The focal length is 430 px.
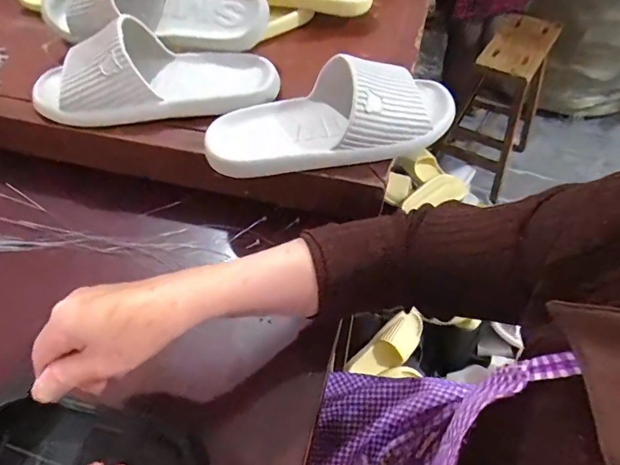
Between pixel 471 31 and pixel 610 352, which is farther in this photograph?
pixel 471 31

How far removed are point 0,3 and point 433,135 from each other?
68.9cm

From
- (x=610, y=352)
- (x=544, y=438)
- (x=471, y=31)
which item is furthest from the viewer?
(x=471, y=31)

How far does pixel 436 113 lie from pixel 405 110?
0.05 m

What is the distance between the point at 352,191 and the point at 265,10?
0.26 m

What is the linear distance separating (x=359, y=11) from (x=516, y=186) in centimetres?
119.0

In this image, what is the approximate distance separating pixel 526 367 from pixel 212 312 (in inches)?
7.81

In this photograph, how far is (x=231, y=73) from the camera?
0.51 m

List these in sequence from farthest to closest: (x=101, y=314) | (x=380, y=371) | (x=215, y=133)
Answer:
(x=380, y=371), (x=215, y=133), (x=101, y=314)

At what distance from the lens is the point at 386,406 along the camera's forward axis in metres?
0.54

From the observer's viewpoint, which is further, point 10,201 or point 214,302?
point 10,201

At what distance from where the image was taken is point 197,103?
489 millimetres

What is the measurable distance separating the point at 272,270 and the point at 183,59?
0.33 metres

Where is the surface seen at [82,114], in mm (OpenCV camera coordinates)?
(-253, -131, 481)

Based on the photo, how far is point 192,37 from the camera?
0.53 metres

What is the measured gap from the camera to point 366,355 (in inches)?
42.75

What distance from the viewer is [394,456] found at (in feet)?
1.61

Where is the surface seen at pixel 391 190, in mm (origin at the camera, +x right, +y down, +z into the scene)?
(260, -133, 1379)

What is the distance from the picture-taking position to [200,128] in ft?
1.61

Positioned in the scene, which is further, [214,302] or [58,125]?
[58,125]

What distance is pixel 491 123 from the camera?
183.4 centimetres

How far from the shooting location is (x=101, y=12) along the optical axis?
50.6 centimetres

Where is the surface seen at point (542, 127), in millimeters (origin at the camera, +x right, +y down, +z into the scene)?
(1035, -469, 1926)
